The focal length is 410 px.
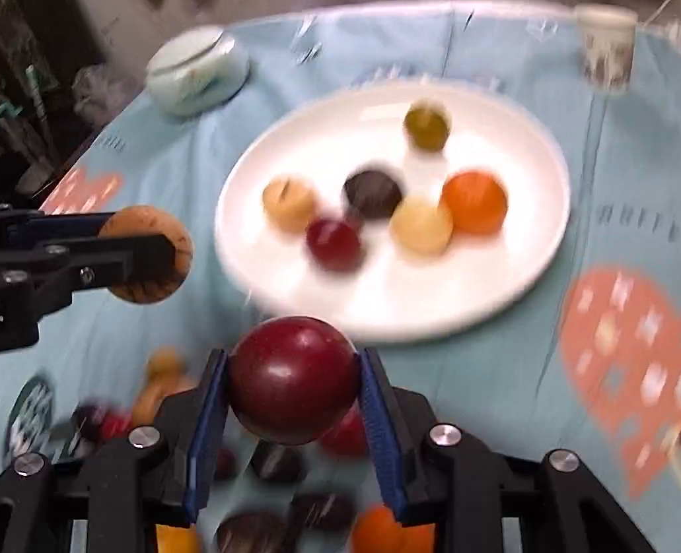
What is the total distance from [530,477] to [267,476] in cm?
15.3

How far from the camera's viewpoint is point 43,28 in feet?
3.228

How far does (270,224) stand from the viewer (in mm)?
288

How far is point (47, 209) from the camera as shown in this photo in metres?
0.407

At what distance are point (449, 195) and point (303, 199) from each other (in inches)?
3.88

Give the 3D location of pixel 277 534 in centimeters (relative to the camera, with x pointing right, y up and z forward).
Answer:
(-2.8, -12.8, 17.0)

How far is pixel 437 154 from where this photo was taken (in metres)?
0.311

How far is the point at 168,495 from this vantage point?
6.0 centimetres

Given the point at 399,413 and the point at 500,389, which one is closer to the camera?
the point at 399,413

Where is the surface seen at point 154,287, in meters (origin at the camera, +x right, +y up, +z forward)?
(-0.071, -0.005, 0.146)

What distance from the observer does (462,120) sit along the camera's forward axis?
1.029 ft

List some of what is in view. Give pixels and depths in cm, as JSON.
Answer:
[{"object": "dark red fruit", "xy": [294, 377], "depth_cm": 10.4}, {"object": "plate", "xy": [520, 282], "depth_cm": 19.9}]

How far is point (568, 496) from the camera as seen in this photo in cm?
5.6

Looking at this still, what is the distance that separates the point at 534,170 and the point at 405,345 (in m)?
0.158

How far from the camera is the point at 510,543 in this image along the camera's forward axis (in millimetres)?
139

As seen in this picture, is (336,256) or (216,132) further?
(216,132)

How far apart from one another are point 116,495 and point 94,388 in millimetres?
251

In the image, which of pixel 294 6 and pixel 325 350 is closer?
pixel 325 350
